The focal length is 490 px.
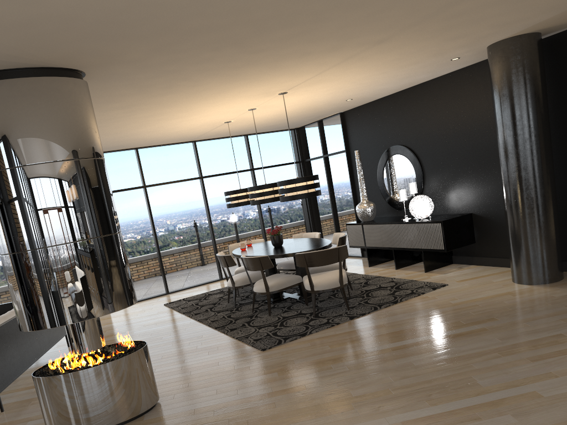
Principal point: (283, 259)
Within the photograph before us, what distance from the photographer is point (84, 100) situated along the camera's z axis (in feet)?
12.1

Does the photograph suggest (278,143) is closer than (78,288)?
No

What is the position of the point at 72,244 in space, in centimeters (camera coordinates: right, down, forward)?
(-156, -11, 360)

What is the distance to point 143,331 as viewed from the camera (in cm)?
670

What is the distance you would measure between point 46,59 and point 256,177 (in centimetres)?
672

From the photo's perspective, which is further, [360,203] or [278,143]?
[278,143]

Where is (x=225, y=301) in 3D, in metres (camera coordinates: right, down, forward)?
(-0.90, 0.65, 7.61)

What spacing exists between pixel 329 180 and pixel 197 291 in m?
3.41

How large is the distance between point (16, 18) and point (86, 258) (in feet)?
5.42

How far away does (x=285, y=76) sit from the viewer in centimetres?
516

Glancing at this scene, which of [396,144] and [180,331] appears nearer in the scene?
[180,331]

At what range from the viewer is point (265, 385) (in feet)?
13.5

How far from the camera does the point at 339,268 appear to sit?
5.82 metres

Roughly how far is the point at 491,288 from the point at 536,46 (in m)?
2.69

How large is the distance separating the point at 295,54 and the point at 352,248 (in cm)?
568

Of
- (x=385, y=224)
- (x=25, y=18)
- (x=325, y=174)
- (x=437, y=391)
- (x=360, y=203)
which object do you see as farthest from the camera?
(x=325, y=174)

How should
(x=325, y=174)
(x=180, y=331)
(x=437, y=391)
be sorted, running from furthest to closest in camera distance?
(x=325, y=174), (x=180, y=331), (x=437, y=391)

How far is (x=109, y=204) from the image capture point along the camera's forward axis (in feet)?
12.6

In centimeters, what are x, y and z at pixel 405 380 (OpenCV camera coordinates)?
(93, 93, 376)

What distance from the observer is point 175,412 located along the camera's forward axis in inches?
154

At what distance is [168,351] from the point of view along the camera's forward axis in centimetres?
560

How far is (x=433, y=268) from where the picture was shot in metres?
7.26

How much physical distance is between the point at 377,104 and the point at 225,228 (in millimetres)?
3704
